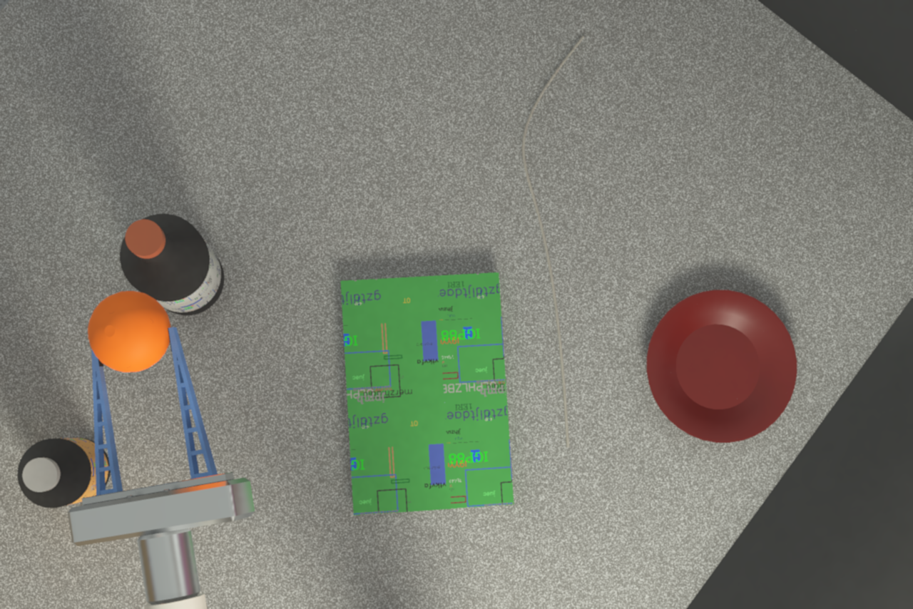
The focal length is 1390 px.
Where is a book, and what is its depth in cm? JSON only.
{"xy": [426, 393], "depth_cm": 141.6}
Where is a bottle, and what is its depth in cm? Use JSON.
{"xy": [172, 264], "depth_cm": 119.7}
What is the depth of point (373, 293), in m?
1.421
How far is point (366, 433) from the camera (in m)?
1.407
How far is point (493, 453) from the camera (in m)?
1.415
